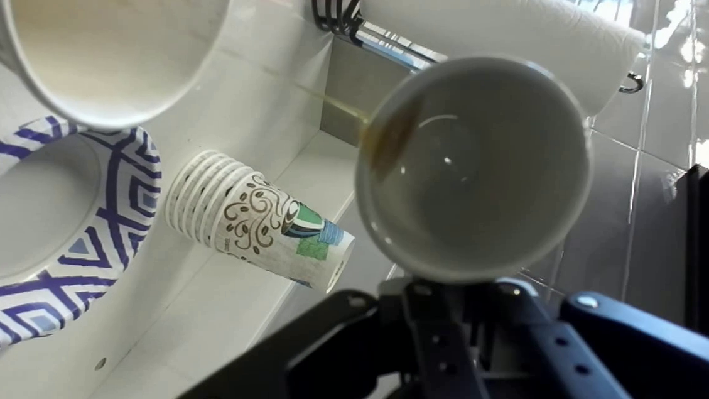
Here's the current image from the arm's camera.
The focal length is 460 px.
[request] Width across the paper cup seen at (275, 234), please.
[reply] Approx. 2.7in.
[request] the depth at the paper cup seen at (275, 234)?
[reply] Approx. 15.9in.
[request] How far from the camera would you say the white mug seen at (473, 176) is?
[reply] Approx. 6.1in.
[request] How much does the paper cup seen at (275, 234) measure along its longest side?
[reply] Approx. 4.7in.
